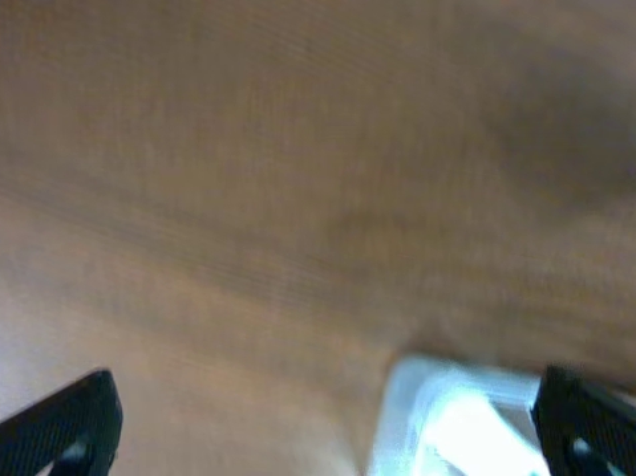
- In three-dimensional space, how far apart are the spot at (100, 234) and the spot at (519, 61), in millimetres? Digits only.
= 347
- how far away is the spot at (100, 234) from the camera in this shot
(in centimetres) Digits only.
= 29.7
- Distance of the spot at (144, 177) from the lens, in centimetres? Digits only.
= 30.2
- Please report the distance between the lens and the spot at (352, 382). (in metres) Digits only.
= 0.320
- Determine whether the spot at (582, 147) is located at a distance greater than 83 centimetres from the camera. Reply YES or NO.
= NO
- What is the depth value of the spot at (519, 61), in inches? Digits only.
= 13.6
